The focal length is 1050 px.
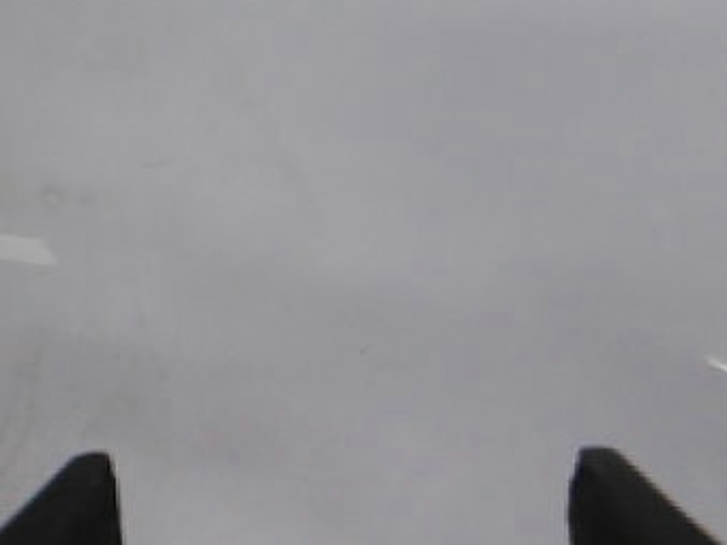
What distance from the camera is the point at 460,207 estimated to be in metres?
0.227

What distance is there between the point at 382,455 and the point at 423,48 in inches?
3.54

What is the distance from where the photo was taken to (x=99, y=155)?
0.809 ft

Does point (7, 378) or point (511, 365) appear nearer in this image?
point (511, 365)

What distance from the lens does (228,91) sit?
0.238 meters

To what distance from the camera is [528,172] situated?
0.223 m

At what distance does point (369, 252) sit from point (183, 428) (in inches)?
2.38

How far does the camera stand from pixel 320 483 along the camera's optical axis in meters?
0.237

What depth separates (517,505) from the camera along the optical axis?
227 mm

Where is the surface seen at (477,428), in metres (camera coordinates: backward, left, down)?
(-0.228, -0.024, 0.033)

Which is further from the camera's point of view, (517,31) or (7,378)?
(7,378)

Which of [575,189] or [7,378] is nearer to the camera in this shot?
[575,189]

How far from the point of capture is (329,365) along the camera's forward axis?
0.235 metres

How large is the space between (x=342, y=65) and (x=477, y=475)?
0.094 metres

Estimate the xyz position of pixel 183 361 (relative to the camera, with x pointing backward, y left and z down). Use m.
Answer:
(-0.243, 0.042, 0.021)

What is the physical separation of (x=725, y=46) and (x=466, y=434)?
9.7 centimetres

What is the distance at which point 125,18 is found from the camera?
0.799 ft

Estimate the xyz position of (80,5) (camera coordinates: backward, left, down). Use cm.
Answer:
(-24.6, 6.7, -6.3)

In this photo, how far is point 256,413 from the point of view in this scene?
0.240 metres

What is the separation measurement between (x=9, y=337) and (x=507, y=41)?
0.448 feet

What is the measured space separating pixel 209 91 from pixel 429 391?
0.085m
